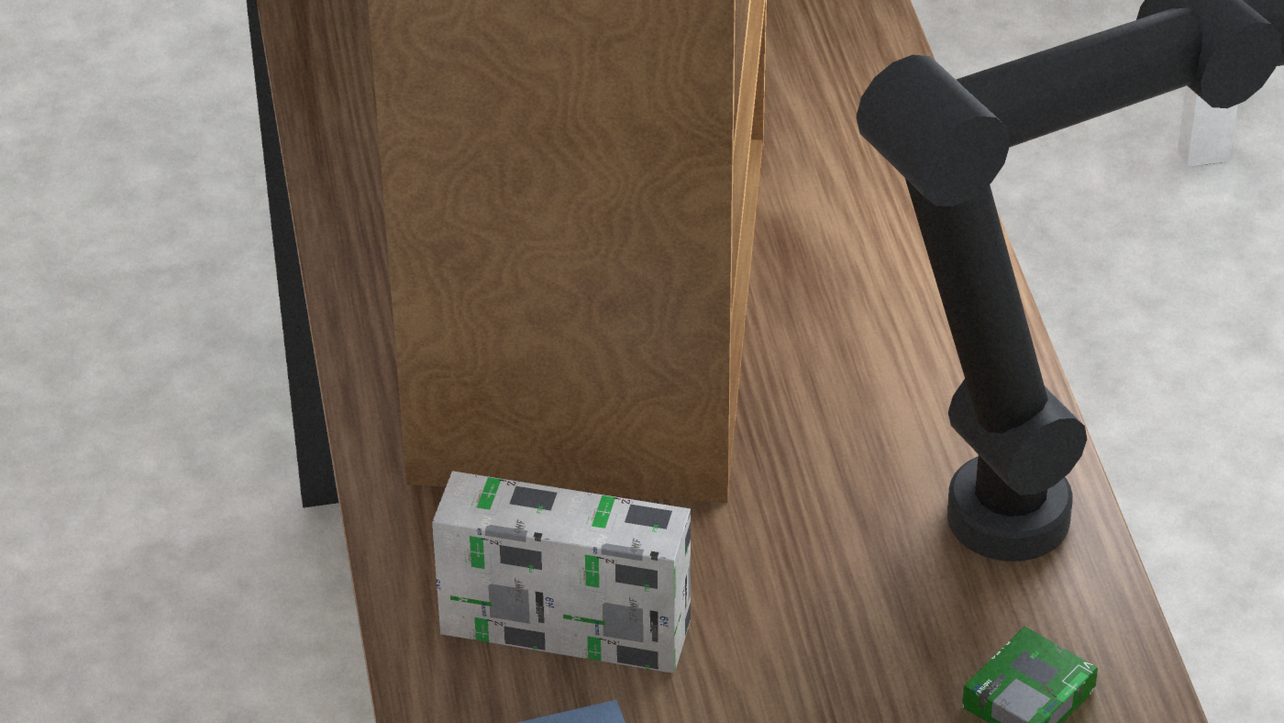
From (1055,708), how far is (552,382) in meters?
0.491

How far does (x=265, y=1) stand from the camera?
331.9 cm

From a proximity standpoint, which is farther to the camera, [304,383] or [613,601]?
[304,383]

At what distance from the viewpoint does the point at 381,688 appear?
2.636 metres

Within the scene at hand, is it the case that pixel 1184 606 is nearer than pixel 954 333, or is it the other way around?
pixel 954 333

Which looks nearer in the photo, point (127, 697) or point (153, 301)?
point (127, 697)

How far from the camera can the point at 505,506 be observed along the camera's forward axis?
2.600 meters

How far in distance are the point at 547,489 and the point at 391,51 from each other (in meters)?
0.376

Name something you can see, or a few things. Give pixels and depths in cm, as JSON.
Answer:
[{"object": "box", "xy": [1030, 683], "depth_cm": 259.8}]

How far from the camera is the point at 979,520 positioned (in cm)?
272.0

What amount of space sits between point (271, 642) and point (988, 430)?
126.5 cm

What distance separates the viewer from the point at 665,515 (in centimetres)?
259.2

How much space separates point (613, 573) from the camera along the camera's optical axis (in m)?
2.582

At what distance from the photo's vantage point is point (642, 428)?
273.7 centimetres

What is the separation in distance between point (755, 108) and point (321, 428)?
876mm

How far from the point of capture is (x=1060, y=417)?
2646 millimetres

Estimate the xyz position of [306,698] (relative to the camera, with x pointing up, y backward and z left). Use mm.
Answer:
(-372, -3625, 370)

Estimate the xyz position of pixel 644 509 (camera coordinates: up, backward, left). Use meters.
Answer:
(-0.117, -2.597, -0.002)
